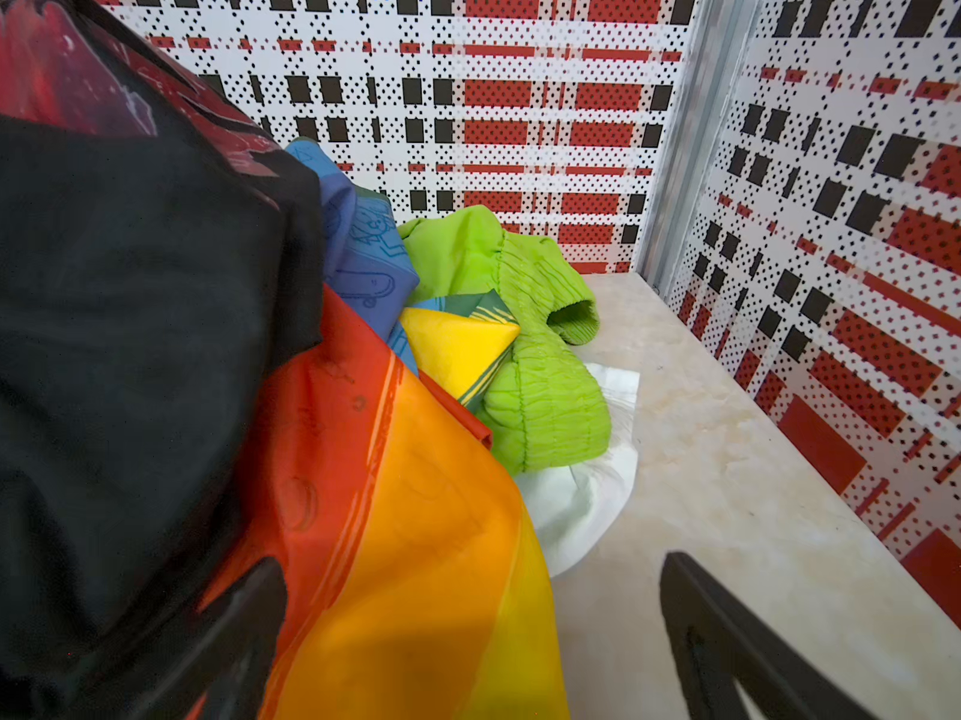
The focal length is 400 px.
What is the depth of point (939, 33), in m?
0.231
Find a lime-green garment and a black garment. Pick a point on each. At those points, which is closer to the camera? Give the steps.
Lime-green garment: pixel (544, 411), depth ≈ 20.1 cm
Black garment: pixel (107, 283), depth ≈ 8.9 cm
Compare the depths: 8.9 < 20.1
Answer: black garment
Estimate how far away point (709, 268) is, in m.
0.433
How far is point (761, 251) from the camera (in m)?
0.362
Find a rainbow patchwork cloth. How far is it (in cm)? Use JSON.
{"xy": [460, 331], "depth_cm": 19.1}
